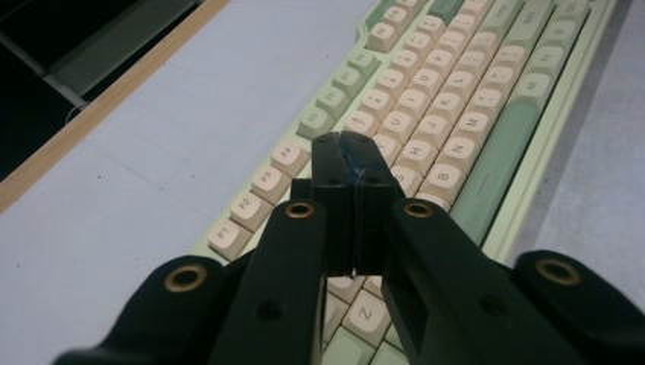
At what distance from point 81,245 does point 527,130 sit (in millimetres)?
314

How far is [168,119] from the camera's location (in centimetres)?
31.6

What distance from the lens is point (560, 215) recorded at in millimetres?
165

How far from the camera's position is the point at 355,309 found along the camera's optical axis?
5.55 inches

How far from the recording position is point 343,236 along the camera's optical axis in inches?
3.46

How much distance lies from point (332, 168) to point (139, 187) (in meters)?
0.239

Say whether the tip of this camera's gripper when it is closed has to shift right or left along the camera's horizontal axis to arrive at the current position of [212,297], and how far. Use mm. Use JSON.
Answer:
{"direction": "left", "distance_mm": 24}

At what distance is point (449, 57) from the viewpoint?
206mm

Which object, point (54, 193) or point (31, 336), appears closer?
point (31, 336)

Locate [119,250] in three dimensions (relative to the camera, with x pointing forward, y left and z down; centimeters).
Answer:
(24.0, 14.9, 4.9)

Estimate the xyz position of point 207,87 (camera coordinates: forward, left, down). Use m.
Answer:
(0.325, 0.114, -0.094)

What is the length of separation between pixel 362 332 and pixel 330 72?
0.215 meters

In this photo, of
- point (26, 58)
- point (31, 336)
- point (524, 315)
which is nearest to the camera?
point (524, 315)

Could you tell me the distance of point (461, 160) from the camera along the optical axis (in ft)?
0.543

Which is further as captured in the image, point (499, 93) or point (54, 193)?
point (54, 193)

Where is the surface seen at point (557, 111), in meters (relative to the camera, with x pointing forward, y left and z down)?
(0.175, -0.125, -0.038)

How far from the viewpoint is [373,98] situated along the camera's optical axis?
200 millimetres

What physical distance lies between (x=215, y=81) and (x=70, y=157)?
0.164m

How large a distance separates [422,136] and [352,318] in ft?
0.336

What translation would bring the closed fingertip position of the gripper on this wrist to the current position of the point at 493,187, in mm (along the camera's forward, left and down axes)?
(46, -75, 7)

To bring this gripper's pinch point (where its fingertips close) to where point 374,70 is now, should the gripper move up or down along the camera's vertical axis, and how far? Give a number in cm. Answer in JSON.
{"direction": "up", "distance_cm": 7.0}

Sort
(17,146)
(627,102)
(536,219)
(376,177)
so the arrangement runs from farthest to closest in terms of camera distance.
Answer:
(17,146) > (627,102) > (536,219) > (376,177)

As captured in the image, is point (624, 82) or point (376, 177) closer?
point (376, 177)

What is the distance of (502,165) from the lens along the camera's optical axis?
15.9cm

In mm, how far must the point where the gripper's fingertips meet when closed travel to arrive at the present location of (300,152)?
86

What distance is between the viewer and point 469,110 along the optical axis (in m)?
0.186

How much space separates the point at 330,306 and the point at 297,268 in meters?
0.092
